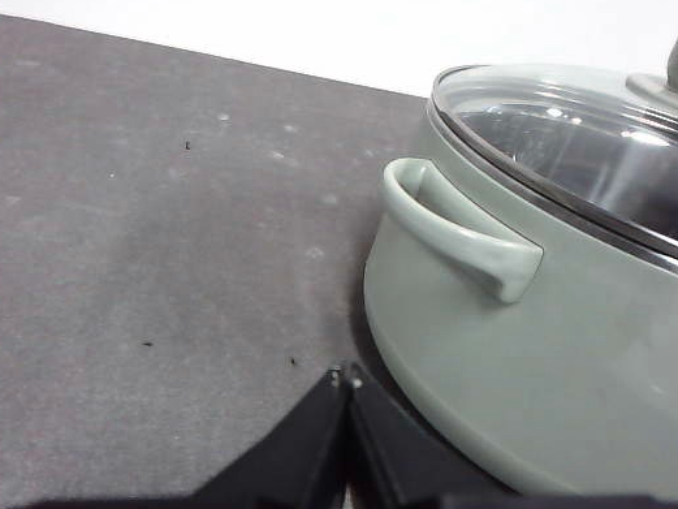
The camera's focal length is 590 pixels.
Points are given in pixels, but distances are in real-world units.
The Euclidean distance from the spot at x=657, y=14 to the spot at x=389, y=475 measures 910 mm.
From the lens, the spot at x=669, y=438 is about 206 mm away.
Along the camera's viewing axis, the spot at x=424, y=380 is 265 mm out.
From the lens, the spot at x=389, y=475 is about 83 mm away.
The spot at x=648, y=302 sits 192 mm from the camera.
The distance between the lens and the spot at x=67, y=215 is 373 mm.
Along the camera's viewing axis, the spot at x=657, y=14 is 805 mm out.
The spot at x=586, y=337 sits 207 mm from the camera.
